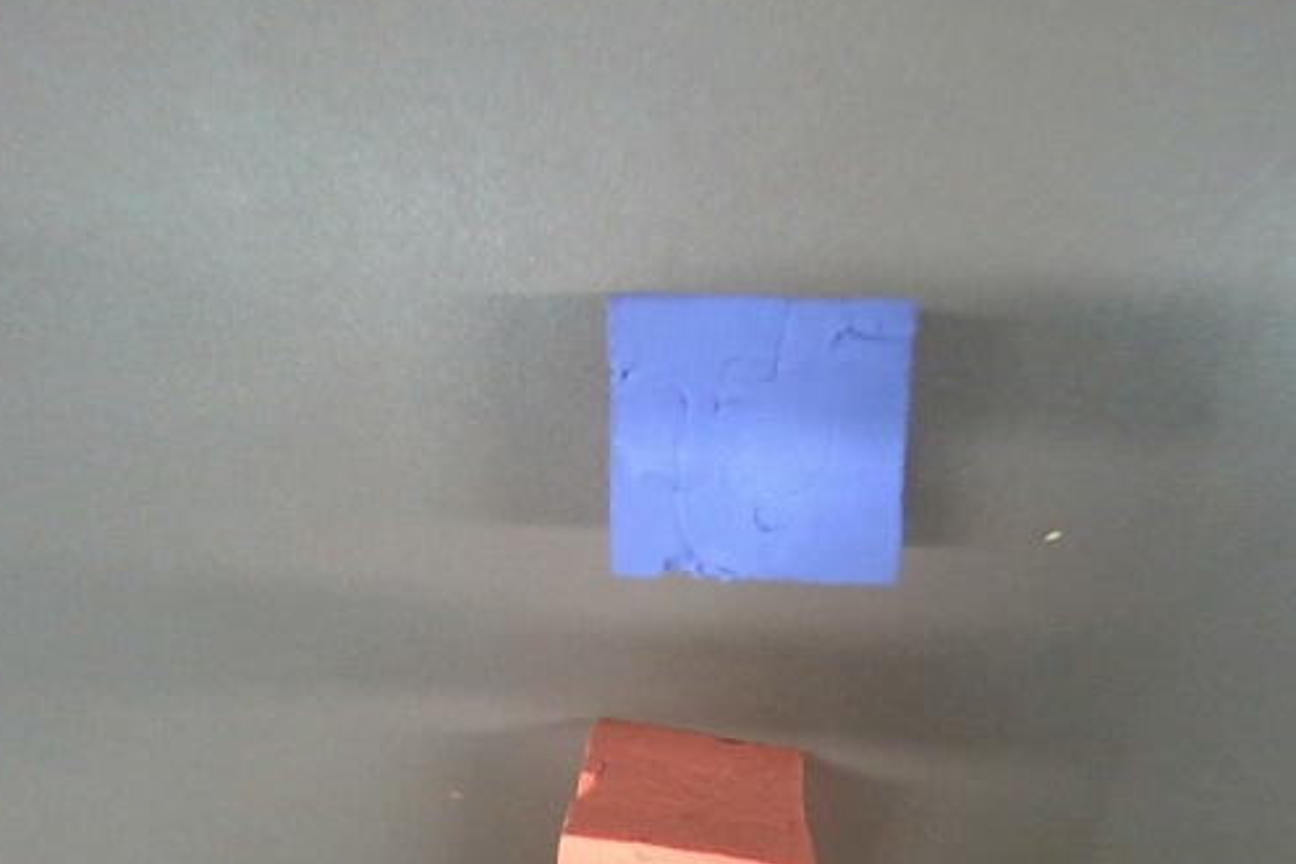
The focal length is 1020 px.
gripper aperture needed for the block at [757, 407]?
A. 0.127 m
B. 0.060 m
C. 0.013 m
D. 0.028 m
B.
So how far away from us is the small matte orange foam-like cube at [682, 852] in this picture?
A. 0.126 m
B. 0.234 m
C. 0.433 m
B.
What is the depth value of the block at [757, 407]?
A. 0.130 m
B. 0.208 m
B.
